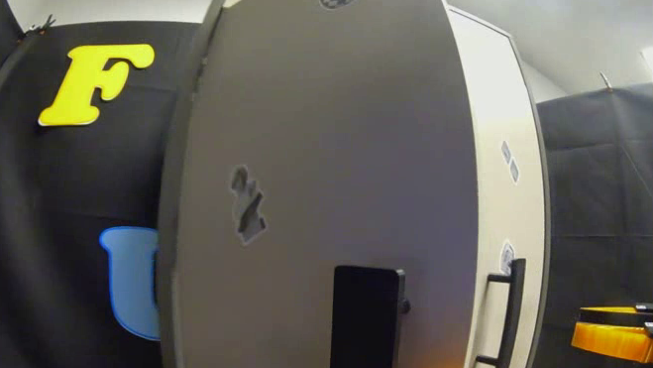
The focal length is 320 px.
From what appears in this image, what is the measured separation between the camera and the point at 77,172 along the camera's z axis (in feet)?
2.124

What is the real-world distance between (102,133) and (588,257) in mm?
1684

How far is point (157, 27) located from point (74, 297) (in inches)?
37.70

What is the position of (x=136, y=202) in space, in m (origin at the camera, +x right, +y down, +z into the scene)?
(-0.497, 0.034, 0.725)

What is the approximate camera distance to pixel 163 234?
0.296 meters

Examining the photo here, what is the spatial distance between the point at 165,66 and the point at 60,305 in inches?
32.26

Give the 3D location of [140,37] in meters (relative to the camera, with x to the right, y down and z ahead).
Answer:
(-0.576, -0.575, 0.794)

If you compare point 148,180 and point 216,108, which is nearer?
point 216,108

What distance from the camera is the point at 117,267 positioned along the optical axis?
665 mm

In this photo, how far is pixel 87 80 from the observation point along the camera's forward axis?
0.687m

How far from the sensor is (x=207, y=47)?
0.350 m

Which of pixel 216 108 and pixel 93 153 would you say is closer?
pixel 216 108

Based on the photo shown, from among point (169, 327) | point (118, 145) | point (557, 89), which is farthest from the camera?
point (557, 89)

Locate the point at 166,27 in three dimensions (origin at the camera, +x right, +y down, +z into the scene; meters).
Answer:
(-0.510, -0.627, 0.846)

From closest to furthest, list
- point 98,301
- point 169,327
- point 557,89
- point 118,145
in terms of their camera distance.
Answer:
1. point 169,327
2. point 98,301
3. point 118,145
4. point 557,89

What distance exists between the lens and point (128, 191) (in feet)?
2.356

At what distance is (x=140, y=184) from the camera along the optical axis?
2.423 ft

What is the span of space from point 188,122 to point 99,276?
62.7cm

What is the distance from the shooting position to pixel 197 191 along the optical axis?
11.13 inches

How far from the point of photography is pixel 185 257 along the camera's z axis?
276mm

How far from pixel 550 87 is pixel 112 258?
296.2 cm

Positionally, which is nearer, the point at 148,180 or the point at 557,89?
the point at 148,180

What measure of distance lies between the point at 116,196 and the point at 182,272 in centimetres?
58.9
